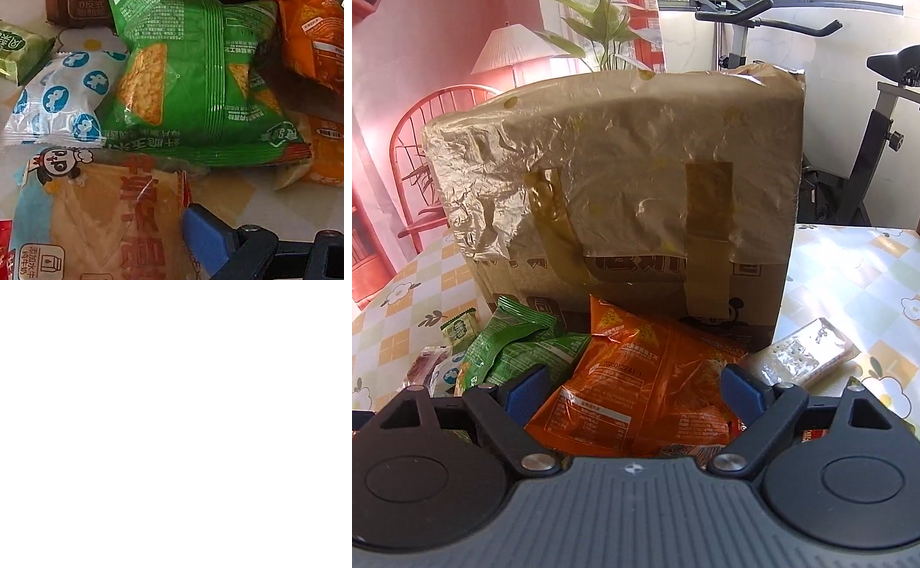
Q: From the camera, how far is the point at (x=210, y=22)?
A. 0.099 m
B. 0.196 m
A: B.
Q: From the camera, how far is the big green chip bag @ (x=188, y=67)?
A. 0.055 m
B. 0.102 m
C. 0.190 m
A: C.
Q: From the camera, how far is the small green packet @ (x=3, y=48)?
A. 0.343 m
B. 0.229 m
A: B.
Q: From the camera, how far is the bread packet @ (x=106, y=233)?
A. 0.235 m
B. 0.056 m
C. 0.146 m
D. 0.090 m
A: C.
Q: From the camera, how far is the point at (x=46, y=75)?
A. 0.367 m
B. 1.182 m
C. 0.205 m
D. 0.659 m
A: C.
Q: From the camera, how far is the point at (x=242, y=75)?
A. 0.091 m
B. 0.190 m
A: B.
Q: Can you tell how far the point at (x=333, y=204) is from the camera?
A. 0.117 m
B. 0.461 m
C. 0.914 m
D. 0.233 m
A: D.
